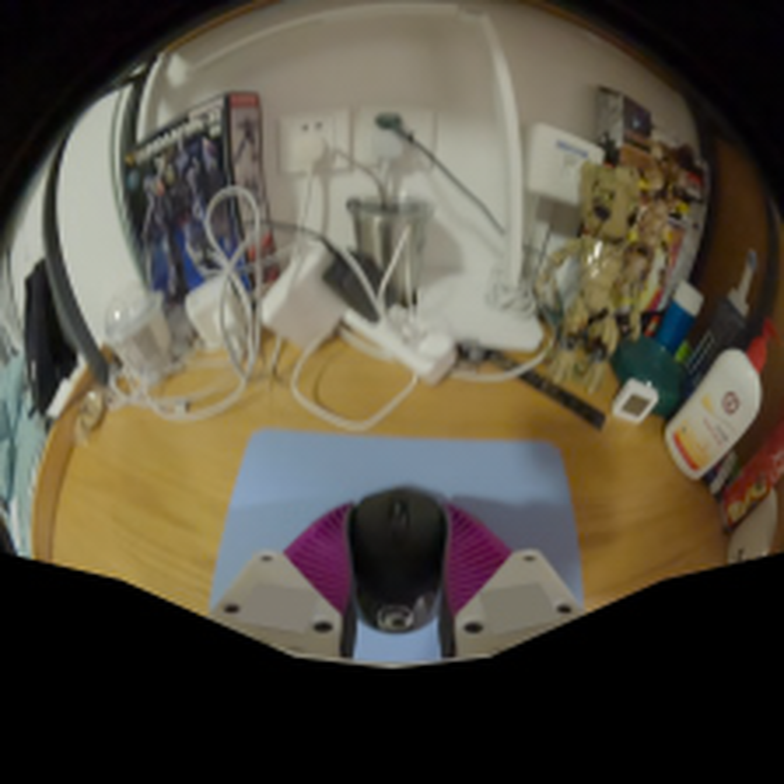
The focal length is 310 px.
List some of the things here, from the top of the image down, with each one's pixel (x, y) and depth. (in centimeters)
- white power adapter: [386, 145]; 26.2 cm
- white power adapter: [309, 148]; 26.7 cm
- metal cup: [379, 225]; 26.1 cm
- gold robot figure: [610, 271]; 23.9 cm
- white power adapter: [299, 306]; 26.6 cm
- white power adapter: [201, 306]; 28.5 cm
- white power strip: [425, 351]; 26.2 cm
- small white digital thermometer: [635, 400]; 24.0 cm
- blue mouse pad: [288, 481]; 21.7 cm

